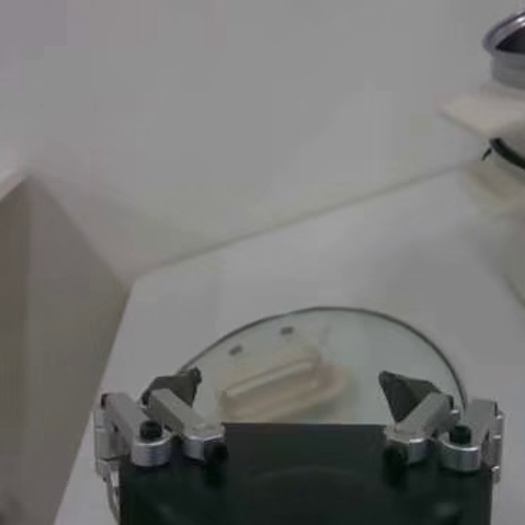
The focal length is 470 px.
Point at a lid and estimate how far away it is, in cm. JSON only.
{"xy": [293, 368], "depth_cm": 37.7}
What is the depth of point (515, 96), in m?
0.288
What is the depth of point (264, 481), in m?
0.137
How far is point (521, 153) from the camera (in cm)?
32.4
